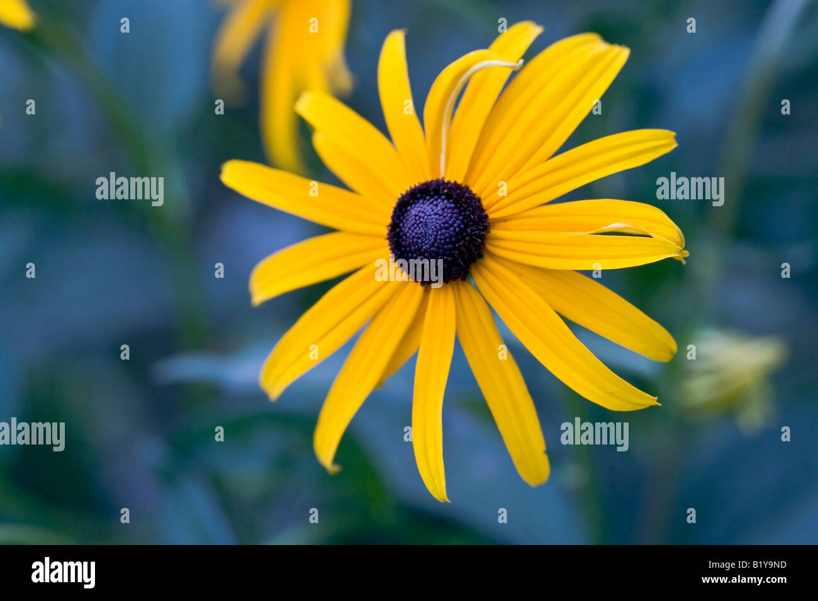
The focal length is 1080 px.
What is the distance between the camera and the yellow flower located at (x=453, y=228)?
(A) 9.6 inches
(B) 13.9 inches
(C) 6.7 inches
C

In the real world, how wide is the yellow flower located at (x=453, y=228)?
(A) 2.9 inches
(B) 5.7 inches
(C) 8.0 inches
(D) 4.1 inches
A

Depth estimate for the pollen disc florets located at (x=439, y=226), please.
(A) 3.3 inches
(B) 6.7 inches
B

Judging by the image, how wide do you think the pollen disc florets located at (x=439, y=226) is?
(A) 0.6 inches
(B) 1.0 inches
(C) 1.8 inches
A

Please estimate the real-world length of the yellow petal located at (x=433, y=388), taking its longest visible dimension.
(A) 1.8 inches
(B) 2.5 inches
(C) 3.7 inches
(D) 1.2 inches
D

